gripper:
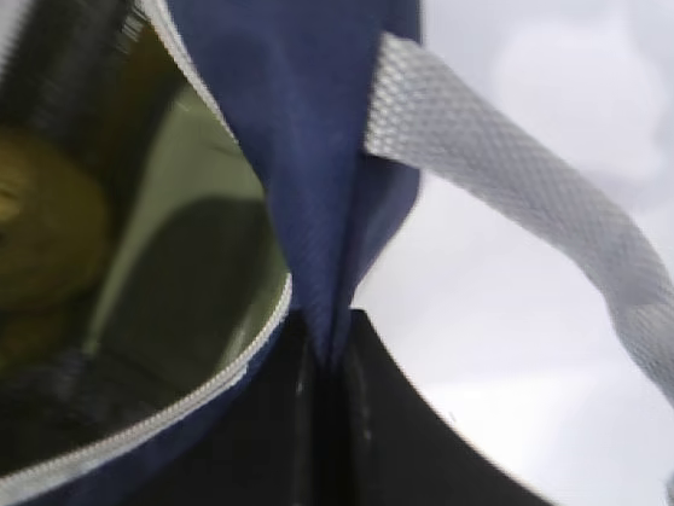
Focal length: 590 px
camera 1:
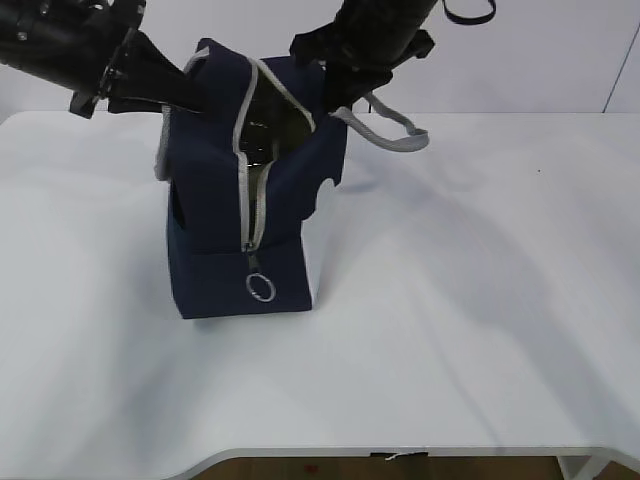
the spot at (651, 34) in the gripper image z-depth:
29.1 centimetres
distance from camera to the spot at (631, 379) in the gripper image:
28.7 centimetres
